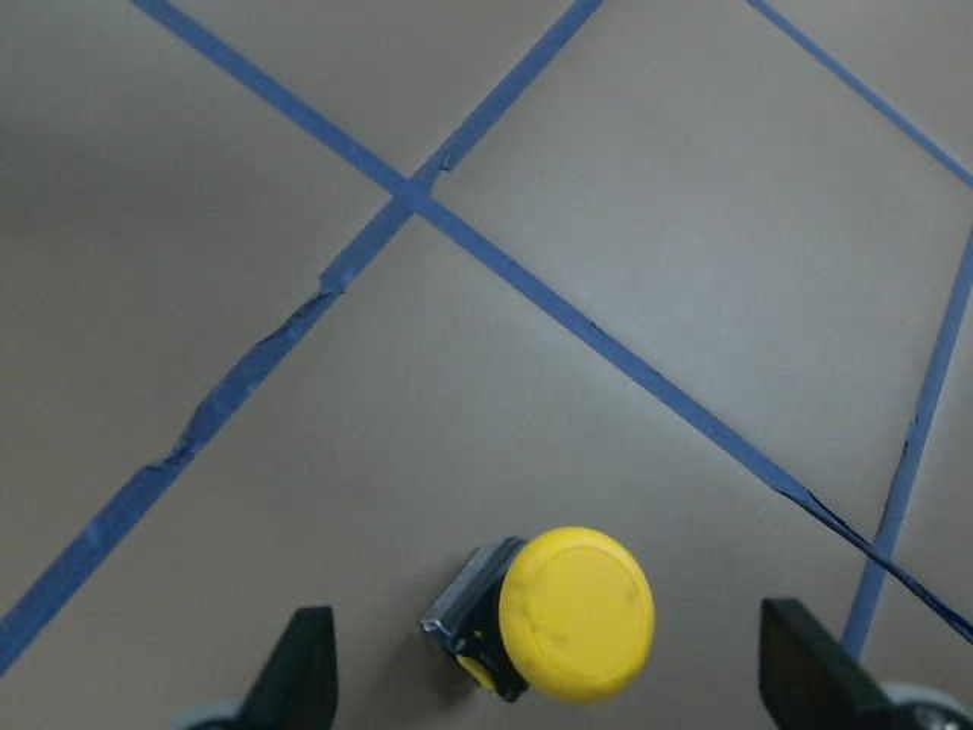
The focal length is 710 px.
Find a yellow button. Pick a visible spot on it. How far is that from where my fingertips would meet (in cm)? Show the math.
Where the fingertips would meet: at (541, 619), depth ≈ 16.0 cm
Yellow button: at (575, 596), depth ≈ 15.9 cm
Forward = object depth - fingertip depth = 15.9 - 16.0 = -0.1 cm
Right of the fingertips ≈ 0.8 cm
Down from the fingertips ≈ -0.5 cm
Distance = sqrt(forward^2 + right^2 + down^2) = sqrt((-0.1)^2 + 0.8^2 + (-0.5)^2) = 0.9 cm
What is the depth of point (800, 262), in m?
0.328
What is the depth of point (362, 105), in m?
0.277
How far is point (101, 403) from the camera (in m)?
0.213
